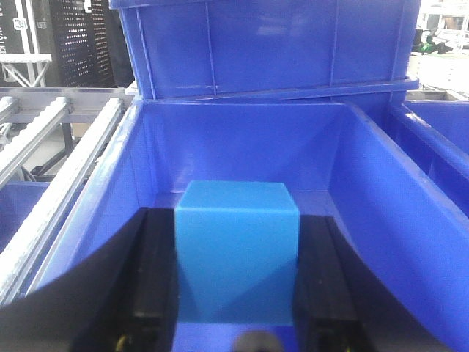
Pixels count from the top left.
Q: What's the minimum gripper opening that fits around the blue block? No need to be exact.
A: 33 millimeters
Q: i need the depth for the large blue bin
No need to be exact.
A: 593 millimeters
